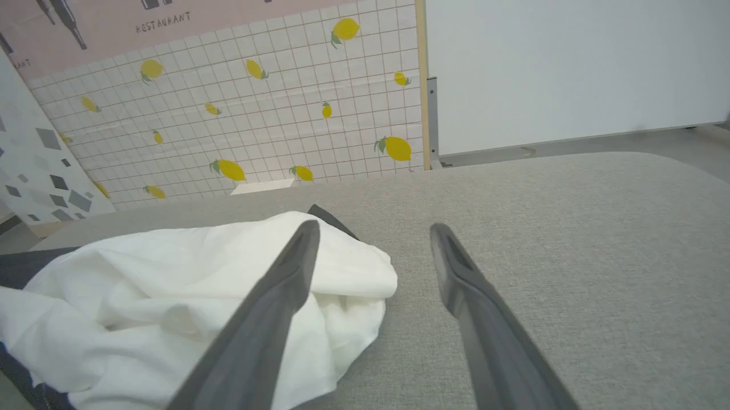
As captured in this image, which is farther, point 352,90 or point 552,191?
point 352,90

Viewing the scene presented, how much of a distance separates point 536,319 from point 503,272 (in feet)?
0.151

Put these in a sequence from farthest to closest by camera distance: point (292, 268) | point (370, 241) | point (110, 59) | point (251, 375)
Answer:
point (110, 59), point (370, 241), point (292, 268), point (251, 375)

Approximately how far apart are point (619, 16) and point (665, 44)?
0.210 metres

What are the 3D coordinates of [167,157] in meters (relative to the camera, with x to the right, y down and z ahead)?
(-0.701, -0.166, 0.975)

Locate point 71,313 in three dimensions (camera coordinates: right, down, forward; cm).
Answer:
(-18.6, 6.9, 16.6)

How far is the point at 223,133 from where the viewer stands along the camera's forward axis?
0.918 meters

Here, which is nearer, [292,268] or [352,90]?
[292,268]

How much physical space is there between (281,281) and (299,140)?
2.939 feet

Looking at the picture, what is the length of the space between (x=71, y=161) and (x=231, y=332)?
4.679ft

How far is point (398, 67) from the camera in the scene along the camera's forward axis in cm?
78.8

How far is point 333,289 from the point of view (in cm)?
17.9

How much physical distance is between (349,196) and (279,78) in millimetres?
605

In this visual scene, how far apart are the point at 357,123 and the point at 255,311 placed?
0.860 metres

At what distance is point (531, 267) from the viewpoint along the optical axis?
240 mm

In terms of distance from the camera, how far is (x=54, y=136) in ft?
3.073

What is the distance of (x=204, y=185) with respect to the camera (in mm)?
1033

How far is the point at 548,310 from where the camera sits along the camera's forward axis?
20.6cm

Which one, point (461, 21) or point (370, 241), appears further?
point (461, 21)

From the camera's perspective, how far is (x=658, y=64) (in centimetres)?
91.4

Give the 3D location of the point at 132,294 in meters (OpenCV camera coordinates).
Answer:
(-0.150, 0.058, 0.175)

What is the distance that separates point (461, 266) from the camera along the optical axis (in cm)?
8.6

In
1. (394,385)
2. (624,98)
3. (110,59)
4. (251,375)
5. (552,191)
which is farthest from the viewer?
(624,98)
